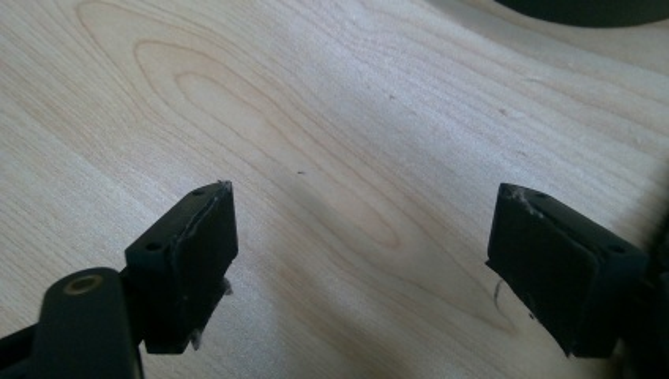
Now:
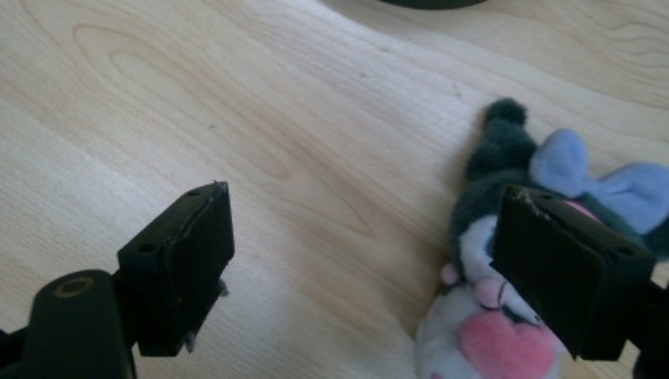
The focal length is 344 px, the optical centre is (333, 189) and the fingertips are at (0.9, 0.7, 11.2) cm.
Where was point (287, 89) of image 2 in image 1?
[402, 126]
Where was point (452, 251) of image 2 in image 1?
out of view
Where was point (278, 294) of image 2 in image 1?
out of view
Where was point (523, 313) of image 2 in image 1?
out of view
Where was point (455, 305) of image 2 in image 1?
out of view
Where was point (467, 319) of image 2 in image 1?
out of view
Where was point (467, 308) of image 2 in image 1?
out of view
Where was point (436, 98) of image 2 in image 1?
[605, 146]
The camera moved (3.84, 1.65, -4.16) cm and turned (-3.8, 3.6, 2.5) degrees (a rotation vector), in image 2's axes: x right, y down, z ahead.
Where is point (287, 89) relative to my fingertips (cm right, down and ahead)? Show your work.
Match in image 1: (402, 126)
Lens distortion: small
With the camera's turn undone = (402, 126) rotated by (3.8, -3.6, -2.5) degrees = (377, 100)
Disparity in x = 377 - 287 = 90 px
Pixels from centre = 377 - 333 = 44 px
Depth = (focal length * move right - pixels from centre * move ahead) / disparity = (344 * 3.84 - 44 * (-4.16)) / 90 = (1320.96 - (-183.04)) / 90 = 1504 / 90 = 16.7 cm
Right of the camera = (x - centre x) * depth / focal length = (287 - 333) * 16.7 / 344 = -2.2 cm
Down from the camera = (y - centre y) * depth / focal length = (89 - 189) * 16.7 / 344 = -4.9 cm
Offset = (right, down, depth) - fingertips = (-2.2, -4.9, 16.7) - (0.9, 0.7, 11.2) = (-3.1, -5.6, 5.5) cm
Between the fingers? no
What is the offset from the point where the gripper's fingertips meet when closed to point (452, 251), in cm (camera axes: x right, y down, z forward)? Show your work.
Match in image 1: out of view, so can't triangulate
Estimated depth: about 14.2 cm
Right of the camera = (x - centre x) * depth / focal length = (452 - 333) * 14.2 / 344 = 4.9 cm
Down from the camera = (y - centre y) * depth / focal length = (251 - 189) * 14.2 / 344 = 2.6 cm
Offset = (right, down, depth) - fingertips = (4.9, 2.6, 14.2) - (0.9, 0.7, 11.2) = (4.0, 1.9, 3.0) cm
Between the fingers? no
